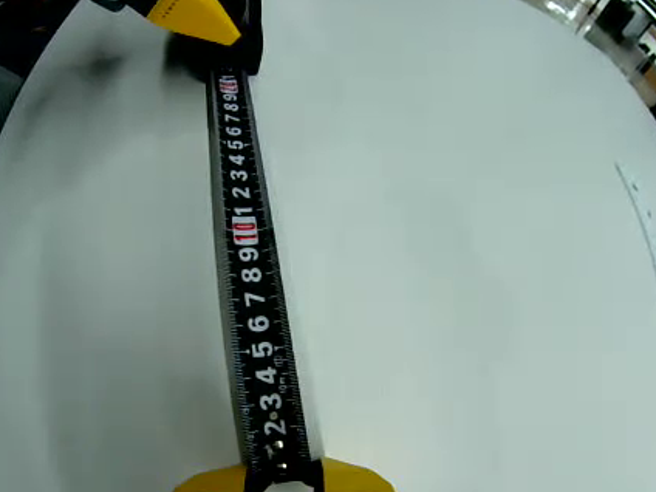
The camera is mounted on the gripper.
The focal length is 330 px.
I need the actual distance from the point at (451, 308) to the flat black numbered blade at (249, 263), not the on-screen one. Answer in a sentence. The distance separating the point at (451, 308) and the flat black numbered blade at (249, 263) is roughly 3.7 inches.
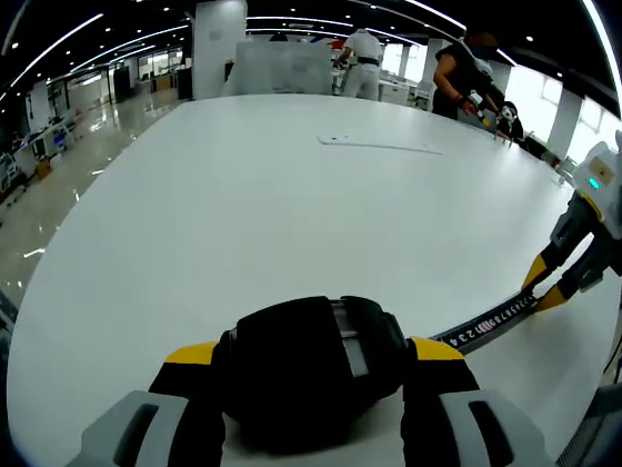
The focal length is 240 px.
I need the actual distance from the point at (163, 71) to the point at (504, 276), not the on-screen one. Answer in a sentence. The distance separating the point at (163, 71) and the point at (504, 276) is roughly 237.4 inches.
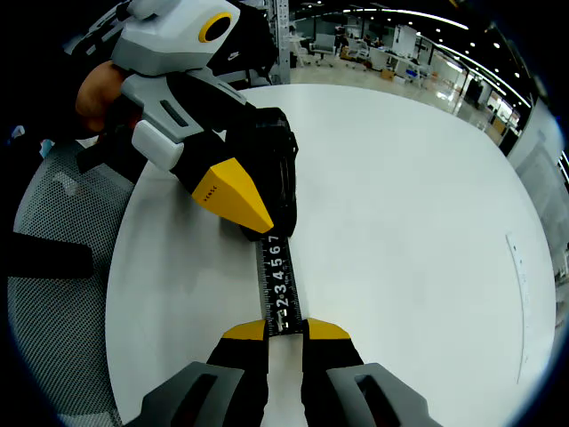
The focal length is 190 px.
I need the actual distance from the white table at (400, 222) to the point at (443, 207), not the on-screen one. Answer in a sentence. The distance separating the white table at (400, 222) and the point at (443, 207) is roughly 3.1 inches.
